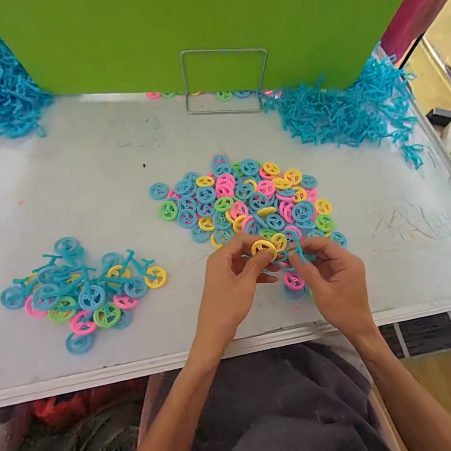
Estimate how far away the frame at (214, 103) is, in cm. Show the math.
Edges: (179, 59), (267, 59)
Physical span ≈ 15.7 cm
Apparent span = 267 - 179 = 88 px
Focal length ≈ 230 px
Distance from the camera = focal length · physical span / apparent span = 230 · 15.7 / 88 = 41.0 cm
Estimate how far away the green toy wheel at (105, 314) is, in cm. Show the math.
Edges: (95, 324), (118, 308)
Physical span ≈ 3.5 cm
Apparent span = √((118 - 95)² + (324 - 308)²) = 28 px
Distance from the camera = focal length · physical span / apparent span = 230 · 3.5 / 28 = 28.8 cm
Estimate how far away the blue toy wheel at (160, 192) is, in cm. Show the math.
Edges: (149, 191), (169, 191)
Physical span ≈ 3.3 cm
Apparent span = 169 - 149 = 20 px
Distance from the camera = focal length · physical span / apparent span = 230 · 3.3 / 20 = 38.0 cm
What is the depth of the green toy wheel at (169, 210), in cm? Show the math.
Edges: (168, 200), (168, 221)
Physical span ≈ 3.3 cm
Apparent span = 221 - 200 = 21 px
Distance from the camera = focal length · physical span / apparent span = 230 · 3.3 / 21 = 36.1 cm
